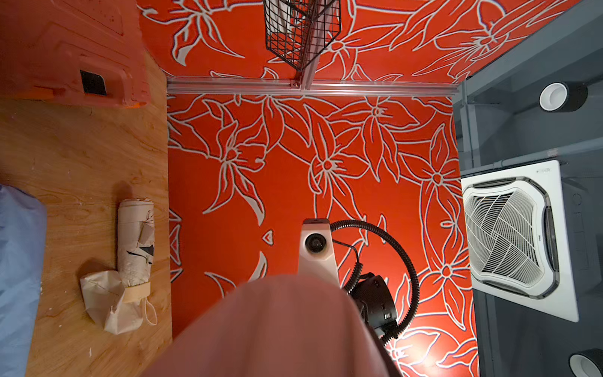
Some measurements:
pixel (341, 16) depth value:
0.54m
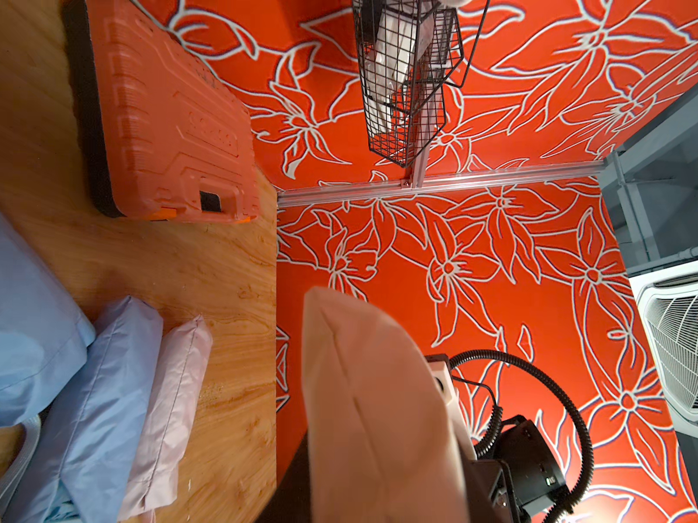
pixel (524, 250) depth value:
0.76m
